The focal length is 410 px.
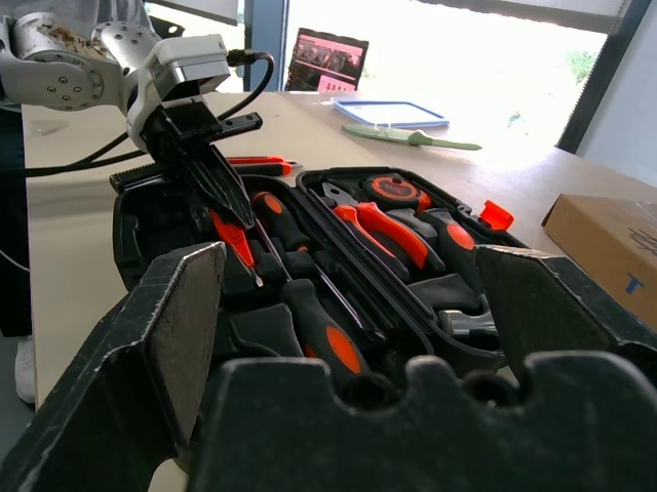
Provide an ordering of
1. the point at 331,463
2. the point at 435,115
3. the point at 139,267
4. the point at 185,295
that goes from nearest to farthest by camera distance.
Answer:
the point at 331,463
the point at 185,295
the point at 139,267
the point at 435,115

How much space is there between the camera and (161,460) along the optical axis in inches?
2.62

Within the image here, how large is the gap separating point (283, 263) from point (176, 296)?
0.680 feet

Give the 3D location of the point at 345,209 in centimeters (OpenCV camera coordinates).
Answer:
(1.9, -2.7, 33.2)

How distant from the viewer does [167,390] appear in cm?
6.3

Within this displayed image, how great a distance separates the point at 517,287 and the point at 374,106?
0.767m

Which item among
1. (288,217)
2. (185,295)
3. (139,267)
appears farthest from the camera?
(288,217)

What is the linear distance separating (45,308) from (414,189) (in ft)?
1.028

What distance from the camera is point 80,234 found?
0.309m

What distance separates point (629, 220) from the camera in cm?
38.8

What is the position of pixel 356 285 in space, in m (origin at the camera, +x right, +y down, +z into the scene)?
(0.023, 0.028, 0.265)

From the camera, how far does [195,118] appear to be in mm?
283

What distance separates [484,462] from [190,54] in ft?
0.848

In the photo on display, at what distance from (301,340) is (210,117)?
0.172m

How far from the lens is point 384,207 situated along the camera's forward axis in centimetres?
36.8

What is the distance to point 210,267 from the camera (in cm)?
9.4

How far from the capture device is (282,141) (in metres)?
0.568

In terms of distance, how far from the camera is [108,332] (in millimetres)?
60

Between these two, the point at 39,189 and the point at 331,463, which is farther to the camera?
the point at 39,189

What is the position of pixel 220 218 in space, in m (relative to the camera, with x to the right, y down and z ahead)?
(-0.072, -0.017, 0.287)

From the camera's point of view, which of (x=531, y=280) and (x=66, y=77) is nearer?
(x=531, y=280)

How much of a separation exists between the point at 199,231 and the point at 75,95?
5.86 inches

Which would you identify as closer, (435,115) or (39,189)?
(39,189)
